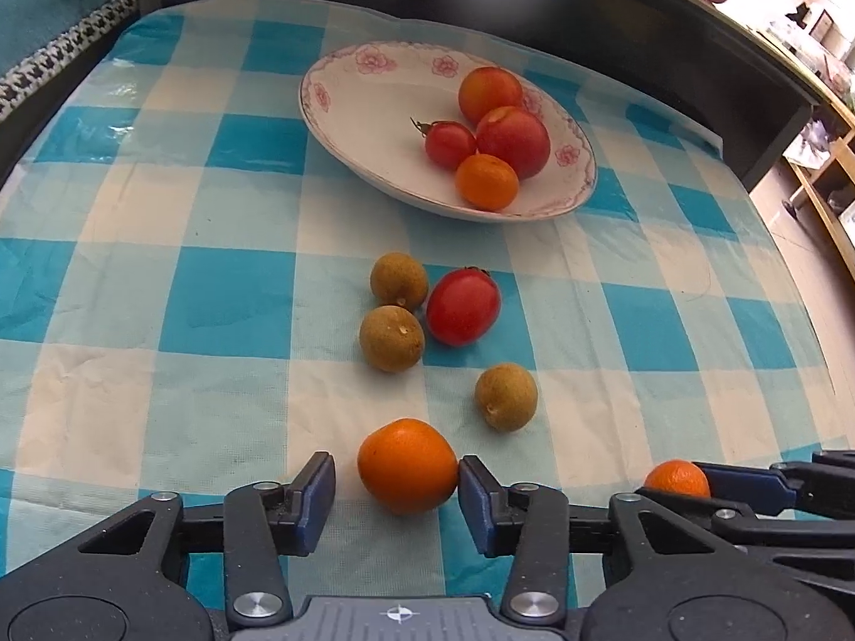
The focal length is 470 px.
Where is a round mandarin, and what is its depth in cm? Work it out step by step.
Position in the image: (407, 465)
Edges: (380, 427), (436, 507)
Size in pixels = sqrt((436 - 380)^2 + (507 - 427)^2) = 98 px
Actual size ≈ 3.1 cm
Depth = focal length * actual size / size in pixels = 470 * 3.1 / 98 = 14.9 cm
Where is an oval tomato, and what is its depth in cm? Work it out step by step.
Position in the image: (463, 305)
Edges: (435, 340), (489, 273)
Size in pixels = sqrt((489 - 435)^2 + (340 - 273)^2) = 86 px
Actual size ≈ 3.8 cm
Depth = focal length * actual size / size in pixels = 470 * 3.8 / 86 = 20.8 cm
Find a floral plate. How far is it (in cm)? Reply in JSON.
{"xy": [338, 103], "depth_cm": 25.8}
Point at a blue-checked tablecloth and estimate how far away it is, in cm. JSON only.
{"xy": [225, 304], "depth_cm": 19.5}
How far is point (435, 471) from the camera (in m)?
0.141
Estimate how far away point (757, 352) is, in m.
0.252
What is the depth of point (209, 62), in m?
0.275
